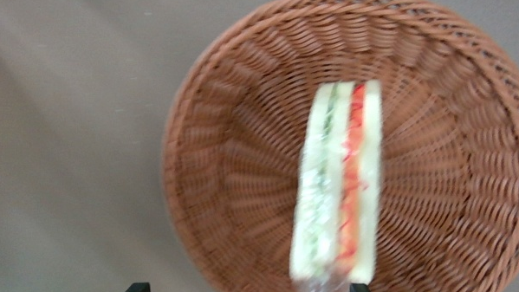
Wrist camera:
<question>Should a planner that only sees the left half of the picture be able to grasp the sandwich?</question>
<answer>no</answer>
<question>Suppose I mirror this picture across its horizontal axis. Would the sandwich then appear on the left or right?</question>
<answer>right</answer>
<question>Suppose the lens faces north horizontally: is the basket at pixel <449, 99> more to the west or east of the image centre?</question>
<answer>east</answer>
